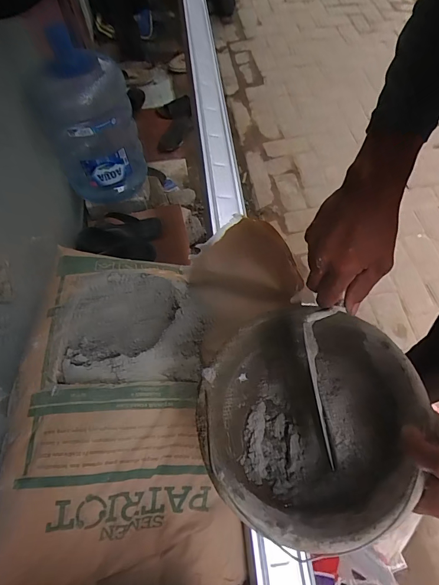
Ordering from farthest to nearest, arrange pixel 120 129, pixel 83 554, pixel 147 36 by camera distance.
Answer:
pixel 147 36, pixel 120 129, pixel 83 554

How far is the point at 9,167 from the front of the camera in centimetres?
138.2

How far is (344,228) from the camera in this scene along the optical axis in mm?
353

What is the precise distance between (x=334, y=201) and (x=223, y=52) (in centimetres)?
191.4

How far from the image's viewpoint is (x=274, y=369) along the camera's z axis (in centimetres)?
47.9

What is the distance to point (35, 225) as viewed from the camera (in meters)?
1.672

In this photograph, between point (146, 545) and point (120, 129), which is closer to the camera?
point (146, 545)

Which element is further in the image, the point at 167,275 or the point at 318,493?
the point at 167,275

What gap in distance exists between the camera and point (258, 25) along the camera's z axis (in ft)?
6.354

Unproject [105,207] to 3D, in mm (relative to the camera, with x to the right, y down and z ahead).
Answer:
(-378, -280, 1174)

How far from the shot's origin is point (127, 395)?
513 mm

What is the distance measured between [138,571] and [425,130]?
0.634 meters

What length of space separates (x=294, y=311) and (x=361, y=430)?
0.160m

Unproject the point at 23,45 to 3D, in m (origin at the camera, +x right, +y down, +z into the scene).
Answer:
(-0.428, -0.538, 0.773)

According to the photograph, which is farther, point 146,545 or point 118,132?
point 118,132

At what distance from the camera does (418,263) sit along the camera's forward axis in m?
1.245

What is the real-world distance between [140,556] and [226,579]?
123mm

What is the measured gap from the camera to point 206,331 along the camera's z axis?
591 millimetres

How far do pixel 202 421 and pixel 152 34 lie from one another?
2.263 metres

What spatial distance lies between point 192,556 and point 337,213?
48.9cm

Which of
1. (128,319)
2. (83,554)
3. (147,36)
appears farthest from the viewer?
(147,36)

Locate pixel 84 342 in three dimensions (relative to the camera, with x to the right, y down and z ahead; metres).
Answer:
(-0.224, 0.083, 0.590)

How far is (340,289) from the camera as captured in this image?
1.227 ft
